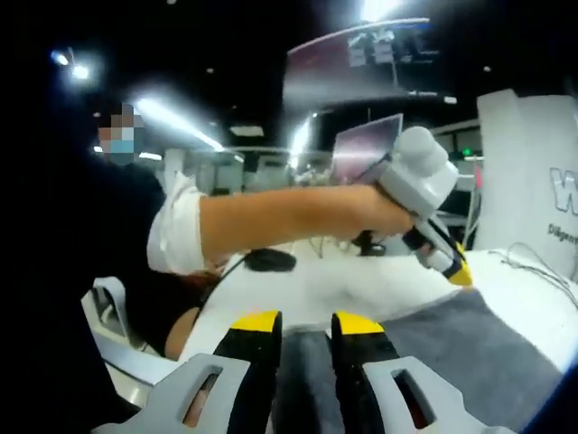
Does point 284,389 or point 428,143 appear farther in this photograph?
point 428,143

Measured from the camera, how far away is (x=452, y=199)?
240.3cm

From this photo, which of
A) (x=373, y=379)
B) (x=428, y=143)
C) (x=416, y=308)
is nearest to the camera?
(x=373, y=379)

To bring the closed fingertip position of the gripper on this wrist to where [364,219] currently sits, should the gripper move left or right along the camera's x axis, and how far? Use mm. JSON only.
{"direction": "right", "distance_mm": 54}

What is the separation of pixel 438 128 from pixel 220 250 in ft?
14.157

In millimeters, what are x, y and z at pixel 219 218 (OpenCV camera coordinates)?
(-82, -7, 183)

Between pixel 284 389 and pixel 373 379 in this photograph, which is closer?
pixel 373 379

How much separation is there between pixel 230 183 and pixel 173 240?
4.296 meters

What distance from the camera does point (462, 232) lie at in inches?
72.35

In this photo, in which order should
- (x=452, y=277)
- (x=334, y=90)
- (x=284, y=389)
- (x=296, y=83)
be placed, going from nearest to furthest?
(x=284, y=389), (x=452, y=277), (x=334, y=90), (x=296, y=83)

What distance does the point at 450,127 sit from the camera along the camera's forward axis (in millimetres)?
2463

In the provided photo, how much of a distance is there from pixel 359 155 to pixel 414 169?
16.75 inches

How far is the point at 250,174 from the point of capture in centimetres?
423.0

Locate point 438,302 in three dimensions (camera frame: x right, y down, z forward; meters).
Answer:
(0.231, 0.130, 0.242)

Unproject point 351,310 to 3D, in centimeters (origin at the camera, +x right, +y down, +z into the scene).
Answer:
(7.1, 11.9, 24.2)

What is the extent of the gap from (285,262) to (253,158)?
4.350 metres

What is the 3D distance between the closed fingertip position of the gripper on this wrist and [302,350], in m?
0.083

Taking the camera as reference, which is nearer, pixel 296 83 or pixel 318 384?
pixel 318 384

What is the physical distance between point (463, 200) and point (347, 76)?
114.39 inches

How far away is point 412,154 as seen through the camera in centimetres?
15.6

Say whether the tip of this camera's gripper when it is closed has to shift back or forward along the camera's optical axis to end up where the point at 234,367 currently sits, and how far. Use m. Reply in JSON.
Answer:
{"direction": "back", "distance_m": 0.074}

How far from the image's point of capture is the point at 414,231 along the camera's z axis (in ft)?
0.609

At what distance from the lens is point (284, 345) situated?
172 mm

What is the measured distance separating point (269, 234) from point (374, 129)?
481 millimetres

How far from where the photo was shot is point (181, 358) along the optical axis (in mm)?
125

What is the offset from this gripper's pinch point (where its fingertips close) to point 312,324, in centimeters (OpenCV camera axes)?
(0.2, 6.5, 8.4)

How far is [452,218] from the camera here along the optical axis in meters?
1.790
